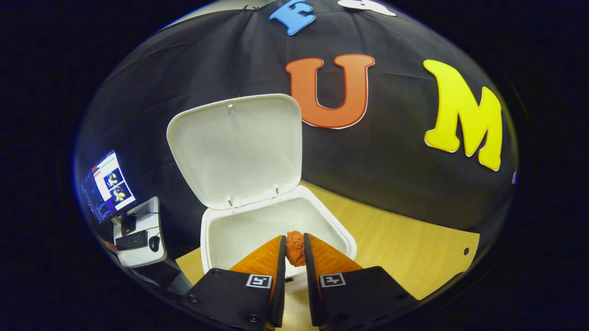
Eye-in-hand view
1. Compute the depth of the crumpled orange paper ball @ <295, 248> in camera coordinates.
4.8 inches
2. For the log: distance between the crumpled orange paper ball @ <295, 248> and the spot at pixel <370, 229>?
15.9 inches
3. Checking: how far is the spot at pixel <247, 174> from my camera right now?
9.2 inches
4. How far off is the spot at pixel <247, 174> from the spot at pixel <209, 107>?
5.3 inches
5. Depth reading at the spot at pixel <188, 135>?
6.3 inches
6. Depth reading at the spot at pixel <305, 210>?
11.3 inches
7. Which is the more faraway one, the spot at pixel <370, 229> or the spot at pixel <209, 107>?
The spot at pixel <370, 229>
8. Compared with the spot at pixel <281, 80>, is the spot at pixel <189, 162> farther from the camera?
No
